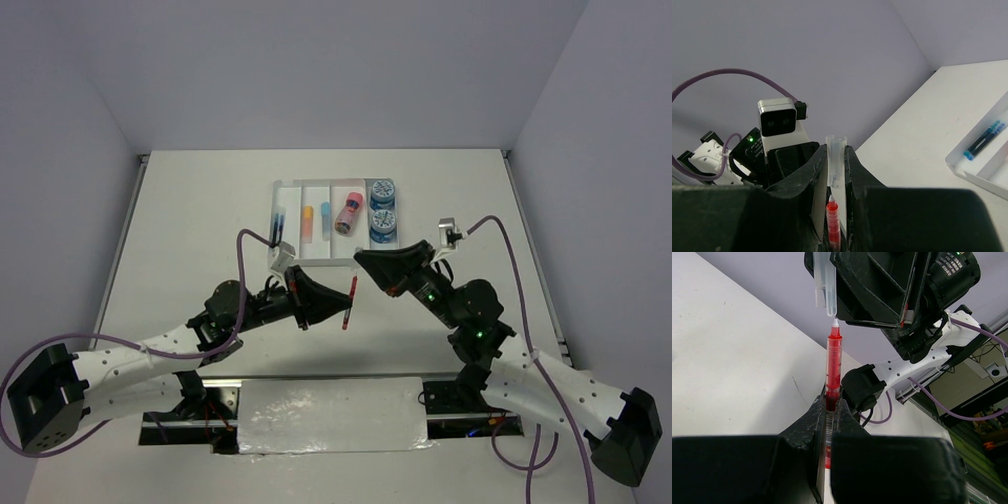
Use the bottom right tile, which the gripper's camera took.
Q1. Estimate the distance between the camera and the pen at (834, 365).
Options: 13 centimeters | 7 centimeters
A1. 13 centimeters

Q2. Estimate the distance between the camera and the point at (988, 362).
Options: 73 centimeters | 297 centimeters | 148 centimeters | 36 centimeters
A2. 73 centimeters

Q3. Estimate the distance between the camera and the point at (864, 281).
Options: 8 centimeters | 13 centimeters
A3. 13 centimeters

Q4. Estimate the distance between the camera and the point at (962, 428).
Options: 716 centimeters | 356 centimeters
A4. 356 centimeters

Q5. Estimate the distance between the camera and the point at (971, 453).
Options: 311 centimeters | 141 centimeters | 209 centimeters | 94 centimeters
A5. 311 centimeters

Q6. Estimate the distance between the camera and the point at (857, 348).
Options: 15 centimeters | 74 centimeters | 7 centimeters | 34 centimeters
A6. 74 centimeters

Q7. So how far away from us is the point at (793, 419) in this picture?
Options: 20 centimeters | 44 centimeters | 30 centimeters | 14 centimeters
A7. 44 centimeters

